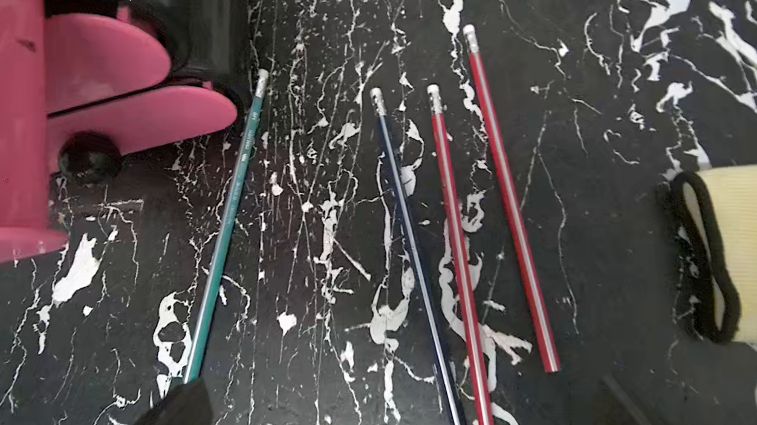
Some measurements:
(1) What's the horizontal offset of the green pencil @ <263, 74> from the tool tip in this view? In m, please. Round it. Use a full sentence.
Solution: The TCP must translate sideways to align with the green pencil @ <263, 74>, by 0.10 m to the left.
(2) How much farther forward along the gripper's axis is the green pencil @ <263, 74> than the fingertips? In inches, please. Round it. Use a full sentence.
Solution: Measured along the approach axis, the fingertips are short of the green pencil @ <263, 74> by 8 in.
